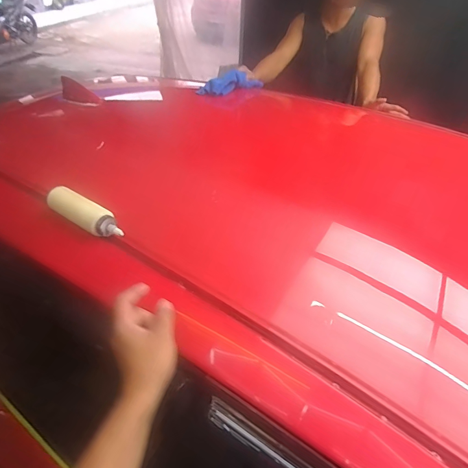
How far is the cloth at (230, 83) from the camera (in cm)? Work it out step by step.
Edges: (197, 93), (259, 80)
True size ≈ 22.7 cm
Apparent size = √((259 - 197)² + (93 - 80)²) = 63 px
Focal length ≈ 360 px
Depth = focal length · true size / apparent size = 360 · 22.7 / 63 = 129.7 cm
